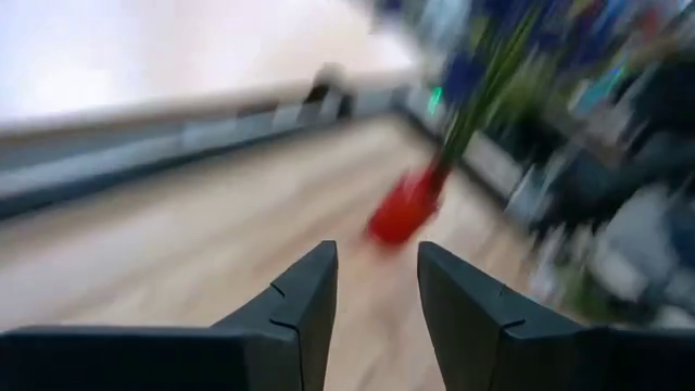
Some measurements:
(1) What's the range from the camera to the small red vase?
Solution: Approx. 40 cm
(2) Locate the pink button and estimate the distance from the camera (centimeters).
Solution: Pink button not visible
